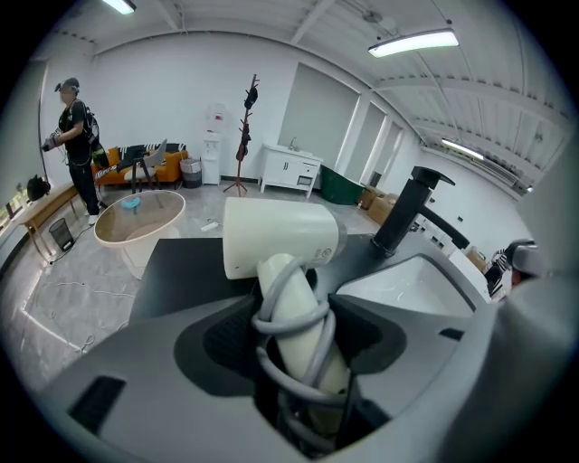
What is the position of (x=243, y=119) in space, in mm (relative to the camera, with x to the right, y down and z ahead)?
(-744, -1796, 1779)

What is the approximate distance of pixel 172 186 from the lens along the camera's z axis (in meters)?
1.611

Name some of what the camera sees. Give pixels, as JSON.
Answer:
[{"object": "handle", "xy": [293, 297]}, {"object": "person", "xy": [74, 136]}]

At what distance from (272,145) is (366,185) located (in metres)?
2.332

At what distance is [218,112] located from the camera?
4.768 ft

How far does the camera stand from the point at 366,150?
9.454 feet

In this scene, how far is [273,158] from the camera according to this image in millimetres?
1952

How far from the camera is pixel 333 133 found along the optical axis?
242.6 centimetres

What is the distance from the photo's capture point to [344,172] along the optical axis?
2.946m

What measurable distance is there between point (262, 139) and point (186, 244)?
2.541 m

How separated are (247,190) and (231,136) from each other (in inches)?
38.11

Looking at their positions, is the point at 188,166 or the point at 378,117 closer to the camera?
the point at 188,166

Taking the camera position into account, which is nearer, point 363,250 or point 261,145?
point 363,250

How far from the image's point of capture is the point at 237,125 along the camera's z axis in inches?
71.03

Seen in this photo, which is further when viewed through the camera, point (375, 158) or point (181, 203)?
point (375, 158)

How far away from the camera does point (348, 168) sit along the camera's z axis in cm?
306.0

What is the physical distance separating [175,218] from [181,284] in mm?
658

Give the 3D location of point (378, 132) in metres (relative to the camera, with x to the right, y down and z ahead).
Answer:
(2.244, -2.494, 2.641)
